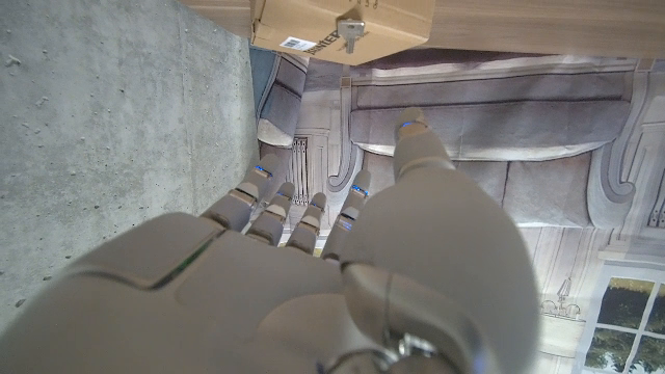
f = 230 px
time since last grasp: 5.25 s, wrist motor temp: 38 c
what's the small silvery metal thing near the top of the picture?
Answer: a key
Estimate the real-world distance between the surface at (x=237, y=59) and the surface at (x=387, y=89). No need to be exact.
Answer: approximately 38 cm
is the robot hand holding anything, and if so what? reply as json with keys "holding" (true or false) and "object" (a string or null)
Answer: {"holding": false, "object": null}
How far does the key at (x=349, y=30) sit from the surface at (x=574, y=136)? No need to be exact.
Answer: approximately 59 cm
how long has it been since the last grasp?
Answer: 5.25 s
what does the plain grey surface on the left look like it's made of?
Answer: concrete
